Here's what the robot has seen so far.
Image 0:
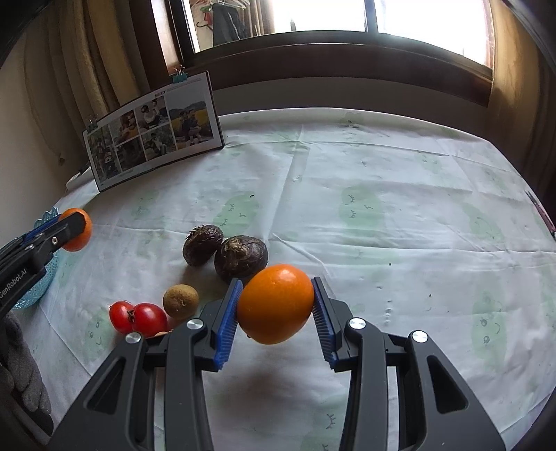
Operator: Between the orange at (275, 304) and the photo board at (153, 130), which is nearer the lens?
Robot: The orange is nearer the lens.
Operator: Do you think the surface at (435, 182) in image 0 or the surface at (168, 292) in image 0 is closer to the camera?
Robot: the surface at (168, 292) in image 0
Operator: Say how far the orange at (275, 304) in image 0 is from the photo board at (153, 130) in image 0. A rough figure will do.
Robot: The distance is about 363 millimetres.
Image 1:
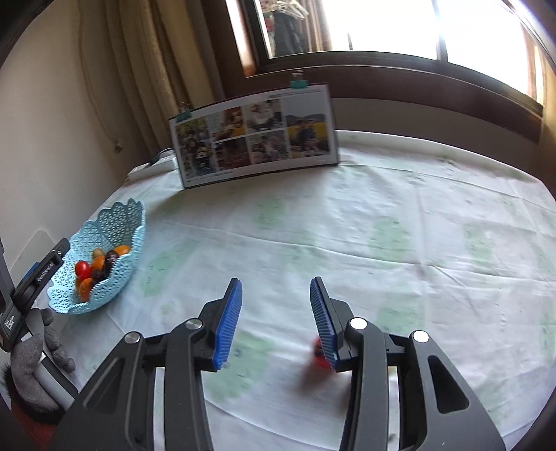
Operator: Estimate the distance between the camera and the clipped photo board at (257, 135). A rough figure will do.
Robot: Approximately 332 millimetres.
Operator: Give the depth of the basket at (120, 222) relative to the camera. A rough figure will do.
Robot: Close to 294 millimetres.
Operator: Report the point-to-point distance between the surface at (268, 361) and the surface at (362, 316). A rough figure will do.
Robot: Close to 83 millimetres.
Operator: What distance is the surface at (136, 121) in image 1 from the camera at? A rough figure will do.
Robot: Maybe 707 millimetres.
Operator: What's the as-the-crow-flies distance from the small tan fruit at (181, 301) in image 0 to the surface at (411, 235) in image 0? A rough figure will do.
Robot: About 192 millimetres apart.
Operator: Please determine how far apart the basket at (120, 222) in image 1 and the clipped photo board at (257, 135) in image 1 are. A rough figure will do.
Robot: Somewhere around 278 millimetres.
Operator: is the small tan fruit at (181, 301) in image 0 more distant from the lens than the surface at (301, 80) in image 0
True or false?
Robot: False.
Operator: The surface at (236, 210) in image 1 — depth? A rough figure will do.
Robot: About 296 millimetres.
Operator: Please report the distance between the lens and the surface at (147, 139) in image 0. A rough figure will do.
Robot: Looks like 306 millimetres.
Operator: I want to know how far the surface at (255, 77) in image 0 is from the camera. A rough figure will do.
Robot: Its depth is about 553 millimetres.
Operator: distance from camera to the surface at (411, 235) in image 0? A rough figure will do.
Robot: Depth: 161 millimetres.
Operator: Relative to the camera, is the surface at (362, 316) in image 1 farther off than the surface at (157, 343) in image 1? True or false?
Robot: True.
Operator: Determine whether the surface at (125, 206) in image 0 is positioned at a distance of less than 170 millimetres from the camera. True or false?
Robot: False.
